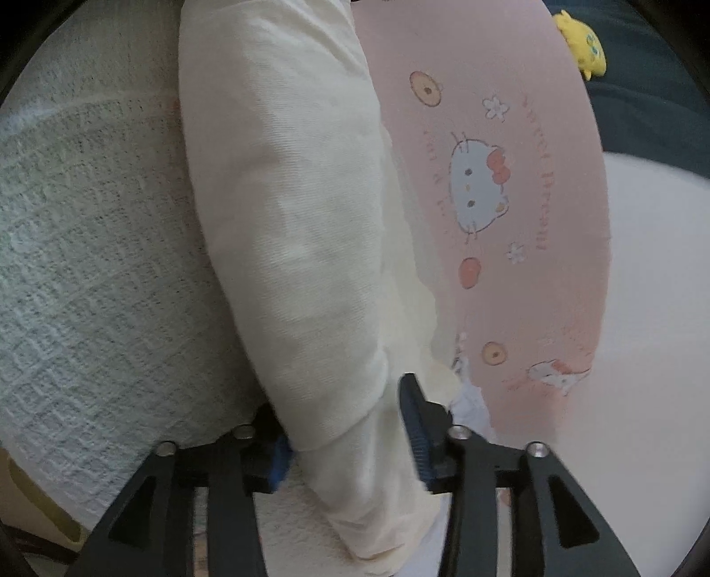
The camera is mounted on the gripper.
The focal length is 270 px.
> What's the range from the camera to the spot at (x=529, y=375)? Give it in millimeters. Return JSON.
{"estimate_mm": 538}
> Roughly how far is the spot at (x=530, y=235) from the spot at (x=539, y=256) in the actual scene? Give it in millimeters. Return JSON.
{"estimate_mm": 51}
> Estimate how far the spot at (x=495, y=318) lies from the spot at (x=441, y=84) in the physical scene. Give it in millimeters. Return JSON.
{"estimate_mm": 462}
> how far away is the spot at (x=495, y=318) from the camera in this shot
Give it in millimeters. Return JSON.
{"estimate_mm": 525}
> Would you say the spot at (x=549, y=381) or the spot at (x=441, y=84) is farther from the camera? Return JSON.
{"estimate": "spot at (x=549, y=381)"}
